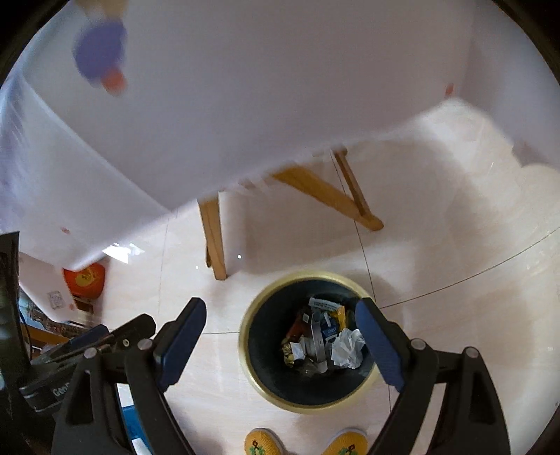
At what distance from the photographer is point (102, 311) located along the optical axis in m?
0.68

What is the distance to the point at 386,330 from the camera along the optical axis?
3.32 inches

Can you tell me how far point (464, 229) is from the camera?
14.49 inches

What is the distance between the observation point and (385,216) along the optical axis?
448 mm

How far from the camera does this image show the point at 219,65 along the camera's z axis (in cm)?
5.8

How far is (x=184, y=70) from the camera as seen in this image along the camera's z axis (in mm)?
56

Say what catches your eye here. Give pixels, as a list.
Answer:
- bin [252,368]
- white desk [263,105]

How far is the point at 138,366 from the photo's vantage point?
0.06 m

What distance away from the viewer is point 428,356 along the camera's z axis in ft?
0.21
